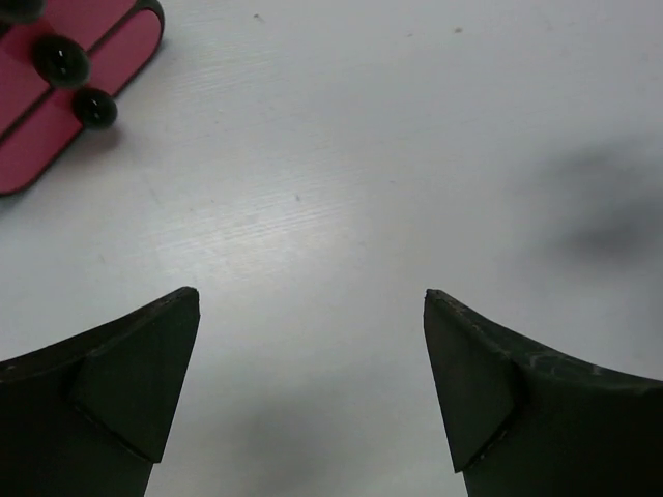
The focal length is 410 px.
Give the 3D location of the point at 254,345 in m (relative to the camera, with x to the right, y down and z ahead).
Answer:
(-0.057, 0.076, 0.333)

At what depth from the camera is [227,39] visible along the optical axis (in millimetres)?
373

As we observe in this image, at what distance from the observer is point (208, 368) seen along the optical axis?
0.323 meters

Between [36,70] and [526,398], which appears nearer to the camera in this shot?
[526,398]

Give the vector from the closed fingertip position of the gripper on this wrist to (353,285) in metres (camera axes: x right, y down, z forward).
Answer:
(0.032, 0.012, 0.209)

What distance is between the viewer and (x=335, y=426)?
13.16 inches

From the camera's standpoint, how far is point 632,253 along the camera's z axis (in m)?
0.425

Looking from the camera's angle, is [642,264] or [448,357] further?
[642,264]

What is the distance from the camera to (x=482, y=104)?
419 mm

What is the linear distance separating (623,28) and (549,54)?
11.6 centimetres

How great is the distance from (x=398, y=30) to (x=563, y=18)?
209 mm

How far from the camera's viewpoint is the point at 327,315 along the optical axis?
1.144 feet

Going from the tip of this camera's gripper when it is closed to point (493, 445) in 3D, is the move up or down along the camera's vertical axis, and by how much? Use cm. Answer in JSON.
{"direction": "down", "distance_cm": 2.5}

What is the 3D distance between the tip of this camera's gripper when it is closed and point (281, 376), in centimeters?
20.4

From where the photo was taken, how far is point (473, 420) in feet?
0.323

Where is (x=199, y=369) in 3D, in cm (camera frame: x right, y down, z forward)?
(-9.8, 9.2, 32.1)

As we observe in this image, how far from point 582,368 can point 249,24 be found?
403 millimetres

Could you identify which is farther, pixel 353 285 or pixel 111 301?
pixel 353 285

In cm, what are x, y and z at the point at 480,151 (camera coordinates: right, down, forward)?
(15.8, -10.2, 40.8)

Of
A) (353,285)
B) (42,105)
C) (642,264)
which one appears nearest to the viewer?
(42,105)

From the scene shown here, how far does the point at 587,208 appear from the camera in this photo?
0.423 meters

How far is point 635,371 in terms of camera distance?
0.401m

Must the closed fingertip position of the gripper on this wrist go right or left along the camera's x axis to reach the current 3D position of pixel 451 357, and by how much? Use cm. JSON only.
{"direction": "right", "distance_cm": 4.2}

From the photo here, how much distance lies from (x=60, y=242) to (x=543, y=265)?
1.419 feet

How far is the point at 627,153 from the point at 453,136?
21.2 cm

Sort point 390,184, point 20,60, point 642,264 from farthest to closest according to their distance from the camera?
point 642,264 > point 390,184 > point 20,60

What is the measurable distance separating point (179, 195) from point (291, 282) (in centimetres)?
11.9
